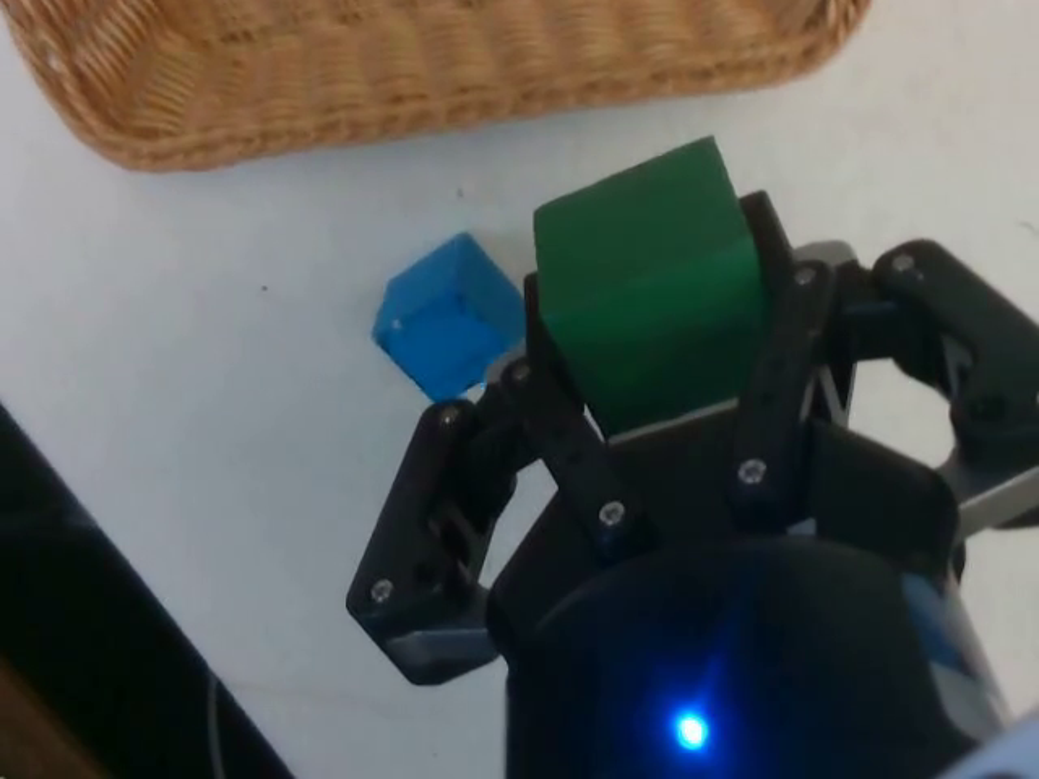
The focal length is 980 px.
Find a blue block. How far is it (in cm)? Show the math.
Location: (447, 318)
Endpoints: (397, 364), (502, 273)
Size in pixels = √((502 − 397)² + (364 − 273)²) = 139 px
Physical size ≈ 6.8 cm
Depth = focal length × physical size ÷ size in pixels = 980 × 6.8 ÷ 139 = 47.9 cm
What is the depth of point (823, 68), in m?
0.408
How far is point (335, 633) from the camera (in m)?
0.664
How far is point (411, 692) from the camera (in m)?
0.699
